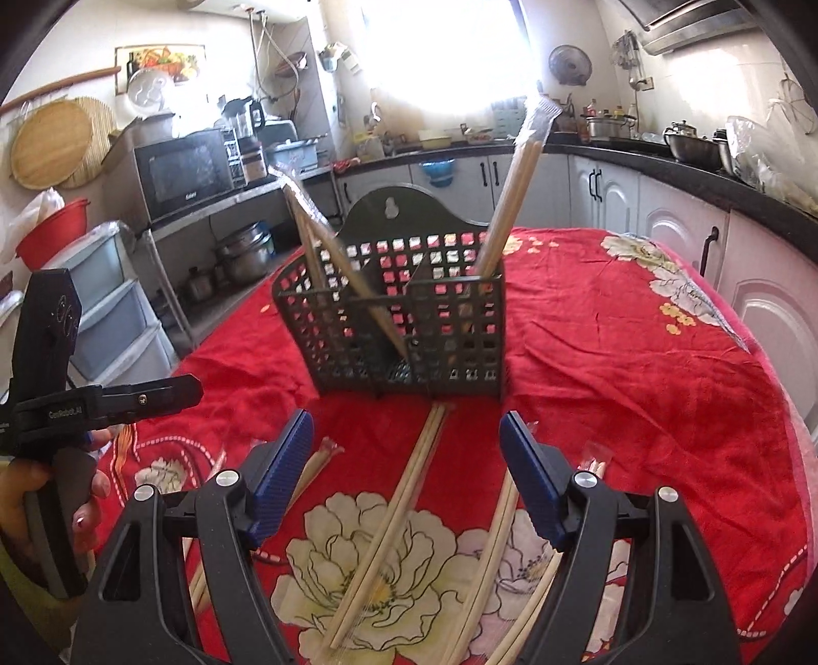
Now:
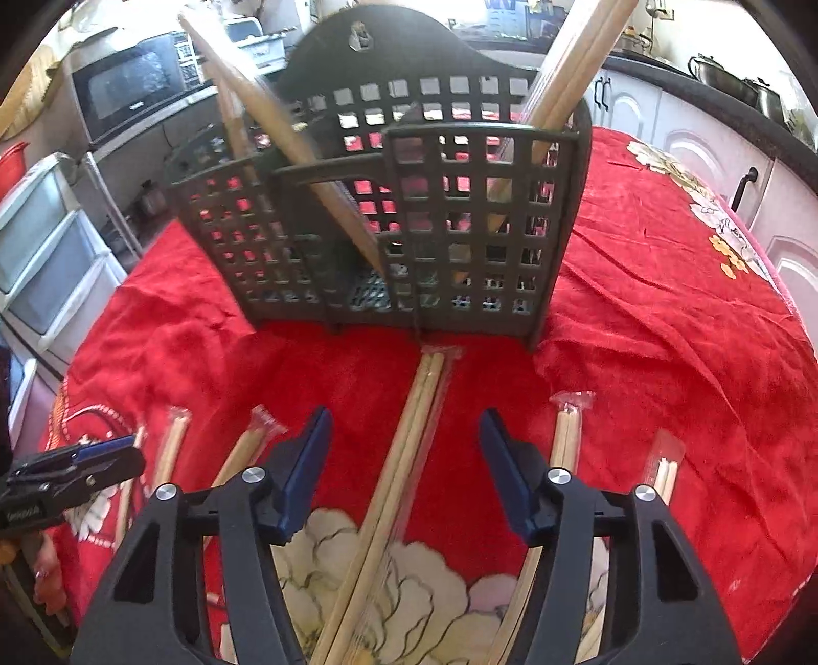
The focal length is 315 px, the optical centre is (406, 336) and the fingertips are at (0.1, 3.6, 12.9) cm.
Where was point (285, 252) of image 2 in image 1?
[348, 345]
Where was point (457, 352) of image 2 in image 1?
[453, 405]
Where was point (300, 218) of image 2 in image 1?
[360, 326]
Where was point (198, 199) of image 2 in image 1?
[294, 308]
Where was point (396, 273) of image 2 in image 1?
[415, 359]
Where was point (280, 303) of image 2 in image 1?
[342, 377]
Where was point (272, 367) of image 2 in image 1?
[336, 416]
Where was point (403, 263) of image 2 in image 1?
[419, 352]
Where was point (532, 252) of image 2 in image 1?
[489, 342]
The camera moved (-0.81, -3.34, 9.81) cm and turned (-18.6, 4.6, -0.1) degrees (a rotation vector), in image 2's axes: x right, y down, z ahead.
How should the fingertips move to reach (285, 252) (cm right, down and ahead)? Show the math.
In image 1: (348, 345)
Lens distortion: too large to triangulate
Estimated depth ≈ 13.6 cm
Right of the camera ≈ -5.7 cm
Down from the camera ≈ -3.9 cm
From the fingertips = (right, down, depth) - fingertips = (-5.7, -3.9, 13.6) - (0.1, 3.6, 12.9) = (-5.8, -7.5, 0.7) cm
Would closing now pinch that exact spot? no
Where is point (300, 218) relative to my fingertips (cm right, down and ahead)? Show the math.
In image 1: (360, 326)
Lens distortion: too large to triangulate
Estimated depth ≈ 11.8 cm
Right of the camera ≈ -4.4 cm
Down from the camera ≈ -4.8 cm
From the fingertips = (right, down, depth) - fingertips = (-4.4, -4.8, 11.8) - (0.1, 3.6, 12.9) = (-4.5, -8.4, -1.1) cm
Would closing now pinch that exact spot? no
